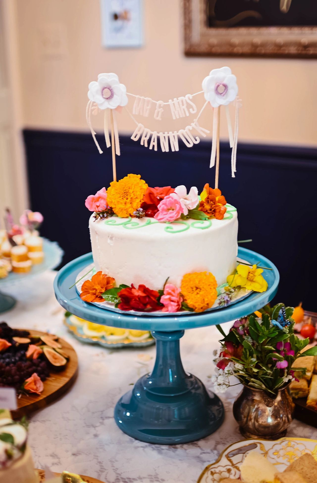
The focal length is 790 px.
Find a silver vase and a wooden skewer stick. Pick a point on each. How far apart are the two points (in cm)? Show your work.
Silver vase: at (263, 413), depth: about 101.0 cm
Wooden skewer stick: at (217, 149), depth: about 107.5 cm
Gap across the image: about 34.9 cm
Depth gap = 107.5 - 101.0 = 6.5 cm
Total distance = sqrt(gap across the image^2 + depth gap^2) = sqrt(34.9^2 + 6.5^2) = 35.5 cm
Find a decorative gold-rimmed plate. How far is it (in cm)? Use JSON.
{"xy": [102, 337], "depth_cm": 126.2}
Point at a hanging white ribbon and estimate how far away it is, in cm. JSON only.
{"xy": [235, 138], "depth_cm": 109.4}
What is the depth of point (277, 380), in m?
0.998
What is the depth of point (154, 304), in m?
1.001
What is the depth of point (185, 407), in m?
1.078
